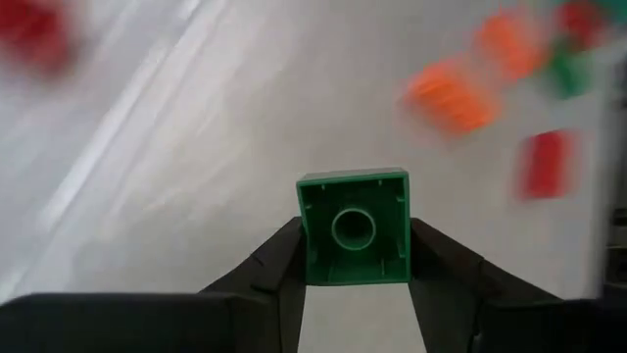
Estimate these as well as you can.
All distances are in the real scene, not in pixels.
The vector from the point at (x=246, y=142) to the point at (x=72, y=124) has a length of 8.8 cm.
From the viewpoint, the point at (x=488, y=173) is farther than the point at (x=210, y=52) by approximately 9.9 cm.
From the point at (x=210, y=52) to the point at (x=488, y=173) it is 25.4 cm.
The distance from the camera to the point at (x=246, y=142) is 19.4 cm.
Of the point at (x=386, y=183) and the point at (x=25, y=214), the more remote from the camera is the point at (x=25, y=214).
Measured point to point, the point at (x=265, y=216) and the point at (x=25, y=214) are 11.5 cm apart.
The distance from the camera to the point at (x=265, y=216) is 19.5 cm.
